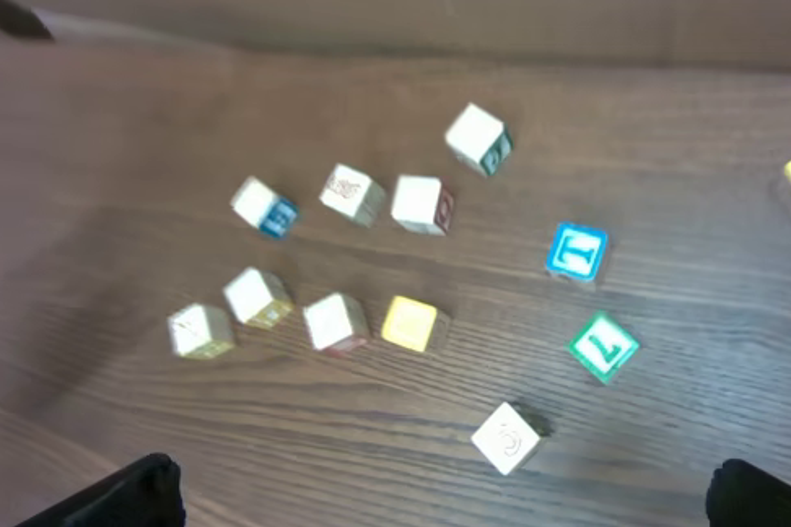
If a horizontal line swept down the image from its top edge, which would it touch first, the red-marked white cube at (423,202) or the green-edged cube at (604,347)?
Answer: The red-marked white cube
Suppose the image is rotated so its left edge becomes the top edge. Would the yellow cube at (417,322) be above or below the green-edged cube at (604,347)?
Answer: Above
If the robot grabbed the green-edged cube at (604,347) when it meant to grab the whitish cube at (479,139), did it err to the left or right?
Answer: Right
